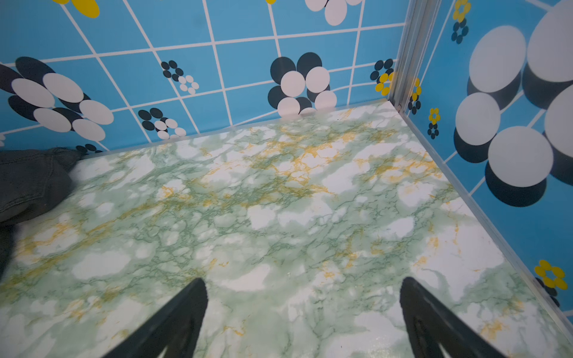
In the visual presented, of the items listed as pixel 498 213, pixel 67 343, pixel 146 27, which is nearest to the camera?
pixel 67 343

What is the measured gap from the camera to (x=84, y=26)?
330 mm

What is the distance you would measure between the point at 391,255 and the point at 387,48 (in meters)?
0.386

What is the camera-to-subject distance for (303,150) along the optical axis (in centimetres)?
39.4

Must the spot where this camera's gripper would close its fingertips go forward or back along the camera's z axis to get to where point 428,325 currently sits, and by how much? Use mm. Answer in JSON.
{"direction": "back", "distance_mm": 23}

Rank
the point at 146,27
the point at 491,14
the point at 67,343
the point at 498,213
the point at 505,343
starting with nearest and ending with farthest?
1. the point at 505,343
2. the point at 67,343
3. the point at 491,14
4. the point at 498,213
5. the point at 146,27

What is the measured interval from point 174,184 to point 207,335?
0.249 m

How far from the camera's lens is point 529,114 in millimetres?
249

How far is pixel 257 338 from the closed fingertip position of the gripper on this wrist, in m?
0.185

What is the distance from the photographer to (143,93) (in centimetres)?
41.5

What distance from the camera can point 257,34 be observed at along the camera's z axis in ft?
1.223

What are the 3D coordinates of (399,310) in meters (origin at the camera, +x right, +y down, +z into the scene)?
(0.110, 0.145, 0.226)

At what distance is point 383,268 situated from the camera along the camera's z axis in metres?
0.254

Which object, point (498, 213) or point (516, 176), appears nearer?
point (516, 176)

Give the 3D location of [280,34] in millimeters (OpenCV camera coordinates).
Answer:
(-42, -246, 378)

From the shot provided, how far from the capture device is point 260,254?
279 millimetres

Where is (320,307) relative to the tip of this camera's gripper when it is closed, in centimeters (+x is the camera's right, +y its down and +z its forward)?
(2.3, 9.7, 14.1)

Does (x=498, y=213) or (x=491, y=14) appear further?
(x=498, y=213)

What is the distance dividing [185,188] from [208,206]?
0.220 feet

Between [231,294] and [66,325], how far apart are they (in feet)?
0.688

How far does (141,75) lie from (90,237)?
0.939 ft

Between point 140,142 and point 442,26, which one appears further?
point 140,142

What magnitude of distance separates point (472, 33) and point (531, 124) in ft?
0.503

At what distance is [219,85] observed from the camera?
1.400 feet

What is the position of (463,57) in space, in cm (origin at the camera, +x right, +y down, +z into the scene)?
(26.0, -17.6, 32.5)

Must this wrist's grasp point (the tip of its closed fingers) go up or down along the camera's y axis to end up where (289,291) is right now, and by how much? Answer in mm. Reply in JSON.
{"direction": "down", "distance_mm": 88}

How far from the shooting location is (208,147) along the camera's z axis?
42.7cm
